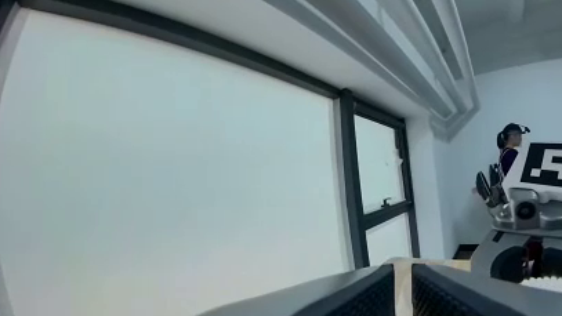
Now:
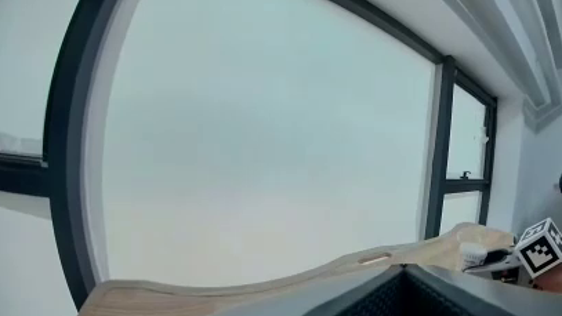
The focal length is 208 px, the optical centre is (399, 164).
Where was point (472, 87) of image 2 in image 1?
[375, 114]
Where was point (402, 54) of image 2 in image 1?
[293, 96]
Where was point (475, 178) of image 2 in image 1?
[397, 202]
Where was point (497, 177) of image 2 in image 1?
[419, 194]
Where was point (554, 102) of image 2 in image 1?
[460, 111]
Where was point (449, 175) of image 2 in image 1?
[366, 210]
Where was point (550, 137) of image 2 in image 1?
[461, 144]
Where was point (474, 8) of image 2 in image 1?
[364, 40]
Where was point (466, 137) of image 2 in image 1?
[378, 164]
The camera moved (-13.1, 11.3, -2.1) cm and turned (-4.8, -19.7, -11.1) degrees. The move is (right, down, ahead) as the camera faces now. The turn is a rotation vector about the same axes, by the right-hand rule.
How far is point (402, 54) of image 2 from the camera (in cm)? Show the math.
Same point in image 1: (293, 96)
Lens distortion: too large to triangulate
Estimated depth ≈ 115.1 cm
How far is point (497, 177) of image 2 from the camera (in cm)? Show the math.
Same point in image 1: (419, 194)
Lens distortion: too large to triangulate
Estimated depth ≈ 194.1 cm
